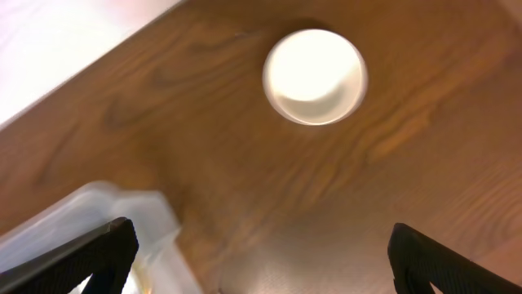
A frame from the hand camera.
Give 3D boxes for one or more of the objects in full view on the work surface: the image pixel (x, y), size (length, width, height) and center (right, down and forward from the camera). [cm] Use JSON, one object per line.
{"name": "white bowl", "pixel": [311, 77], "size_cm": [12.5, 11.5, 4.3], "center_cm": [6.8, -8.7, 34.9]}

